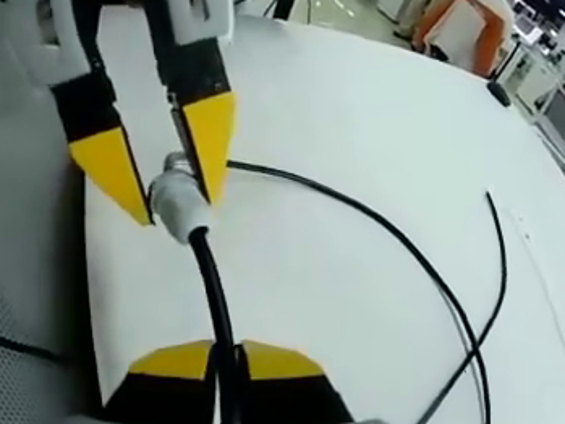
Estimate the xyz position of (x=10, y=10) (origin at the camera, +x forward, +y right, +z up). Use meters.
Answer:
(0.071, -0.088, 0.067)

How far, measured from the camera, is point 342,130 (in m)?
0.410

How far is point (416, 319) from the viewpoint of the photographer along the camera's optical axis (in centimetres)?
28.8

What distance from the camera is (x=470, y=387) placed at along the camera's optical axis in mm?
265

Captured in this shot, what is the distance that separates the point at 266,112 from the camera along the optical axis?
37.6 cm

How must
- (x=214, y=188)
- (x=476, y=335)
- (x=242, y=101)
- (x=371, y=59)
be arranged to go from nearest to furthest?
1. (x=214, y=188)
2. (x=476, y=335)
3. (x=242, y=101)
4. (x=371, y=59)

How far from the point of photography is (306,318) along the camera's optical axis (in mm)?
251

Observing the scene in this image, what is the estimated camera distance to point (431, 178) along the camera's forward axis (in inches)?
16.83

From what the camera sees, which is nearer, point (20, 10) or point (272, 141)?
point (20, 10)

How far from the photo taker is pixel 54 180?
230 mm

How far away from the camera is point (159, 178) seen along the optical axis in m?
0.140

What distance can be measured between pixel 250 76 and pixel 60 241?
30.4 cm

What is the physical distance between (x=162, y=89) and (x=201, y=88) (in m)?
0.251

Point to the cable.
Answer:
(212,277)

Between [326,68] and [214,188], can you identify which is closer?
[214,188]

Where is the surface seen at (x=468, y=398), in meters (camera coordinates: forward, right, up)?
(0.258, 0.185, -0.179)

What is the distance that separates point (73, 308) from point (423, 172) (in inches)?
16.55

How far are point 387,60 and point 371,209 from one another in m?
0.435
